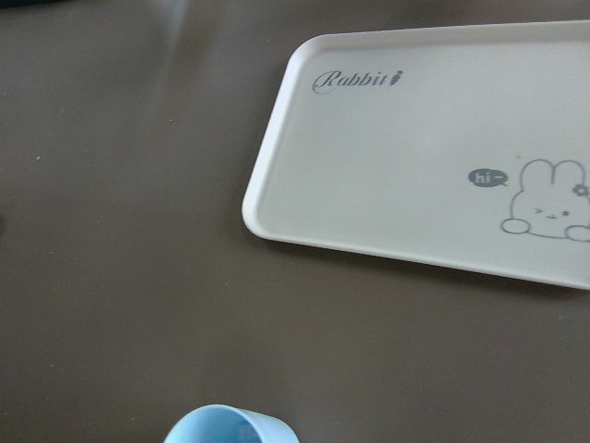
**Next, the distance between the surface at (x=36, y=173) and the surface at (x=539, y=43). Use m.**
0.571 m or so.

**distance camera the surface at (x=36, y=173)
Use m.**
That's 0.538 m.

**From the camera's point of view, is the surface at (x=438, y=428) or the surface at (x=539, y=43) farther away?**
The surface at (x=539, y=43) lies farther out.

**which is nearer, the surface at (x=79, y=23) or the surface at (x=434, y=163)**
The surface at (x=434, y=163), by the look of it.

**How far is the surface at (x=234, y=294) from where the picture was taken? Use m.**
The depth is 0.378 m.

**Compute the depth of the surface at (x=315, y=142) in camera coordinates. Use m.**
It's roughly 0.406 m from the lens.

**Distance, the surface at (x=438, y=428) to the surface at (x=315, y=142)? Use m.**
Somewhere around 0.257 m.

